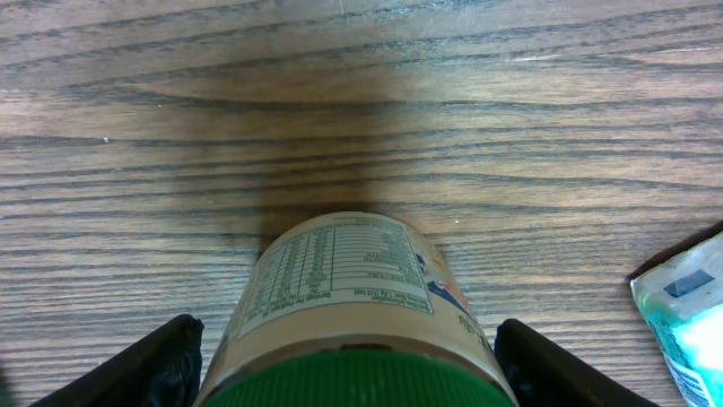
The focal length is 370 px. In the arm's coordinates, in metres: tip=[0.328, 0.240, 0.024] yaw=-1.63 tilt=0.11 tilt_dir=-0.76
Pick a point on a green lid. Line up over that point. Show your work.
Green lid: pixel (337, 378)
Going straight down, the gripper lands at: (352, 275)
Offset right in the picture ≈ -0.005 m
Offset up in the picture ≈ 0.019 m, after correcting for the viewing angle (in raw pixels, the point is below the landing spot)
Picture right, in the arm's axes = (cos(yaw), sin(yaw)) = (cos(-1.63), sin(-1.63)) = (-0.059, -0.998)
Picture up, in the arm's axes = (-sin(yaw), cos(yaw)) = (0.998, -0.059)
Move = offset right × picture right + offset up × picture up = -0.005 × (-0.059, -0.998) + 0.019 × (0.998, -0.059) = (0.019, 0.004) m
Goal = tip + move = (0.328, 0.240) + (0.019, 0.004) = (0.347, 0.244) m
Distance to move = √(0.019² + 0.004²) = 0.019 m
Lined up before the move (within 0.02 m)? 0.019 < 0.02, so yes
